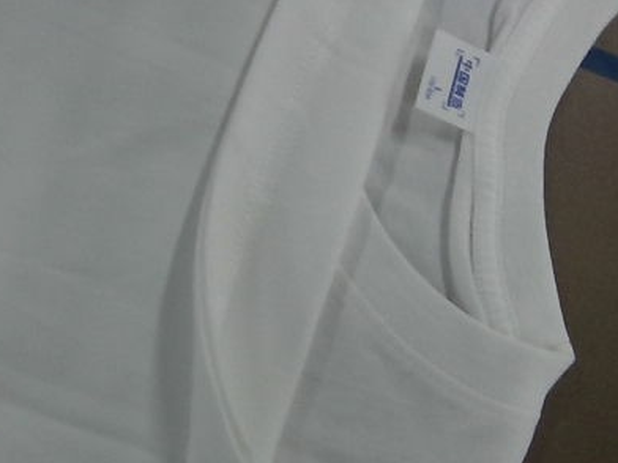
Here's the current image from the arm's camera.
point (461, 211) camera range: 0.249 m
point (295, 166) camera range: 0.245 m
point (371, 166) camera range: 0.249 m
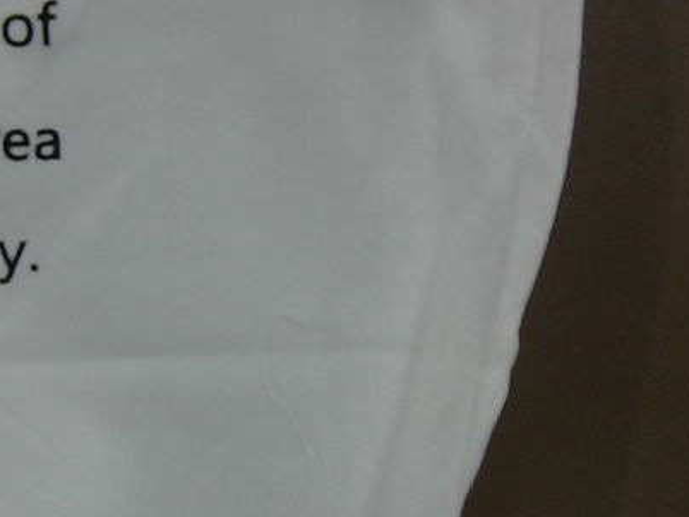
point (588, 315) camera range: 0.162 m
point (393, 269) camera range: 0.160 m
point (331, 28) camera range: 0.154 m
